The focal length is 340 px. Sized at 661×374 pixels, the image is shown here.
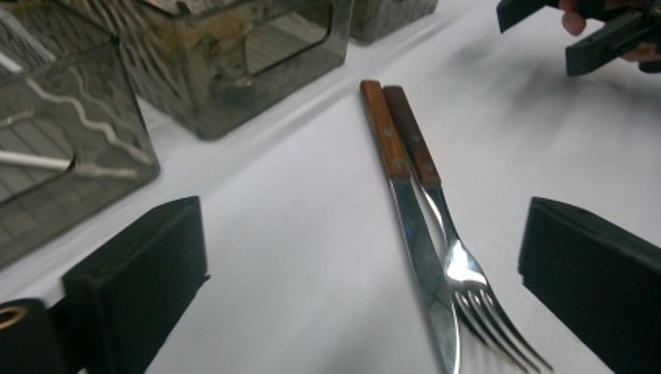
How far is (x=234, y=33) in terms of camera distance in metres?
0.179

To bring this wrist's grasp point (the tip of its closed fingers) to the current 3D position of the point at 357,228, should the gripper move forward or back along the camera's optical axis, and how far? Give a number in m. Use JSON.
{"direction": "forward", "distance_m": 0.069}

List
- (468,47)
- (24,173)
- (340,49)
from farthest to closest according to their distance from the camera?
(468,47), (340,49), (24,173)

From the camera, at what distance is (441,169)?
0.221 metres

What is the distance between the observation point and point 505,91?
0.965 ft

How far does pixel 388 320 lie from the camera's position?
0.152 metres

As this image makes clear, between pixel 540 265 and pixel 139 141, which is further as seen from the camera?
pixel 139 141

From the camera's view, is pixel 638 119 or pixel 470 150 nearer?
pixel 470 150

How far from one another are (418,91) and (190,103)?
0.583 ft

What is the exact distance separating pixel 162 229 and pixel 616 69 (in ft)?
1.475

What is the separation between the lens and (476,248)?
18.3cm

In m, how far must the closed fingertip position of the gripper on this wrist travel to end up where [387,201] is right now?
0.086

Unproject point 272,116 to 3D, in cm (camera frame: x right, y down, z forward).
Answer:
(-4.1, -4.9, 23.5)

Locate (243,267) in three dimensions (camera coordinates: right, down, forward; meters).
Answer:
(-0.041, 0.038, 0.161)

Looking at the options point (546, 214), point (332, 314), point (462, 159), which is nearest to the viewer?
point (546, 214)

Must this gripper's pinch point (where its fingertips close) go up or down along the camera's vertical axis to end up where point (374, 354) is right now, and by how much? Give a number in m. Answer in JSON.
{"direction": "down", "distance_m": 0.063}

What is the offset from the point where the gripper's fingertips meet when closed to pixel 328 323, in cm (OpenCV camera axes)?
(-1.1, 5.2, 3.5)

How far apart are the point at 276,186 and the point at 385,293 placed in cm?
8.4

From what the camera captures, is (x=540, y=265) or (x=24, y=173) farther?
(x=24, y=173)

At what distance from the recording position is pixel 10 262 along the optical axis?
14.8 centimetres

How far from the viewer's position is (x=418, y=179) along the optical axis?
20.0 centimetres

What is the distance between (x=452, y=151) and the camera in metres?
0.233

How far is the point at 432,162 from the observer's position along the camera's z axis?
0.207 metres

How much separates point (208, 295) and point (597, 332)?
138mm

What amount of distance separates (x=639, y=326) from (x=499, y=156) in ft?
0.622

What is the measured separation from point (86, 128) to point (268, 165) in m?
0.092

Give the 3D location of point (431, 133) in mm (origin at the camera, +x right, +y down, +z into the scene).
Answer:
(72, -39, 244)
